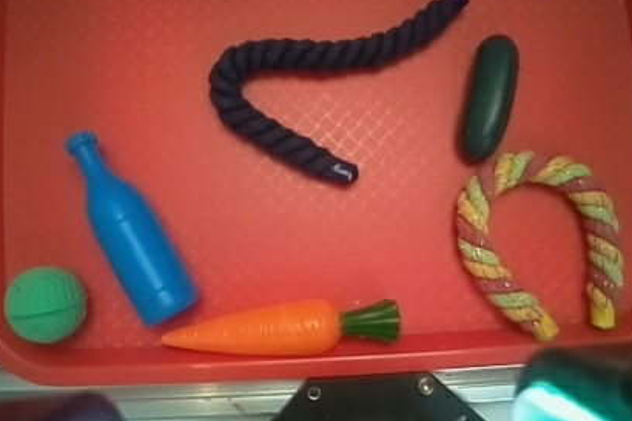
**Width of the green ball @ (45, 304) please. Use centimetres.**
That'd be about 4.0cm.

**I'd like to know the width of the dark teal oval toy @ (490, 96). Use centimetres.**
2.4cm, roughly.

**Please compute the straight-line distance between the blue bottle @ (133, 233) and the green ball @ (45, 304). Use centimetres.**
approx 5.8cm

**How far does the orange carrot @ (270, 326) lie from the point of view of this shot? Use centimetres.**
Looks like 24.9cm.

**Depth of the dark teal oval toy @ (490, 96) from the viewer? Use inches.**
It's 10.0in away.

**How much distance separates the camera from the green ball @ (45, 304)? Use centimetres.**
25.0cm or so.

